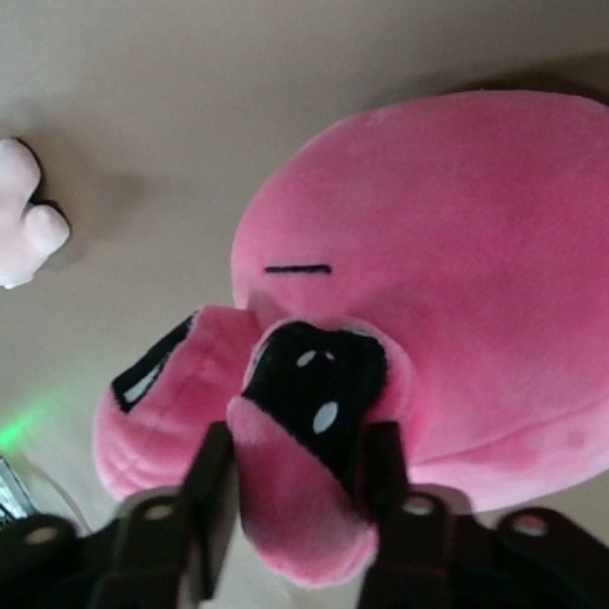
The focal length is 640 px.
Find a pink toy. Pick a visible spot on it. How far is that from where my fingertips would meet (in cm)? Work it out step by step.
Where the fingertips would meet: pixel (301, 454), depth: about 16.4 cm
Pink toy: pixel (499, 273), depth: about 17.9 cm
Ahead = object depth - fingertip depth = 17.9 - 16.4 = 1.5 cm
Right of the fingertips: about 5.4 cm
Down from the fingertips: about -4.5 cm
Straight-line distance = sqrt(ahead^2 + right^2 + down^2) = sqrt(1.5^2 + 5.4^2 + (-4.5)^2) = 7.2 cm
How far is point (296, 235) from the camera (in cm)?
19.9
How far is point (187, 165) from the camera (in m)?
0.401
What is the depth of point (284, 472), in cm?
13.0
